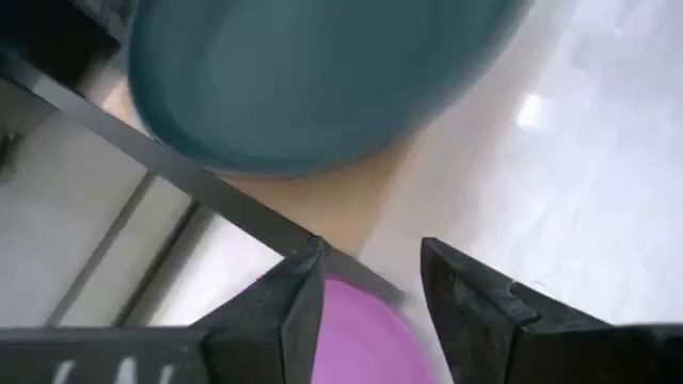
The z-distance from the camera to the spot at (491, 364) is 6.6cm.
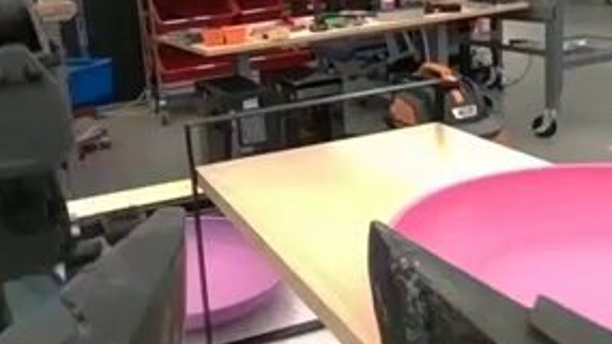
The z-distance from the camera to the spot at (312, 291) is 31.3cm.
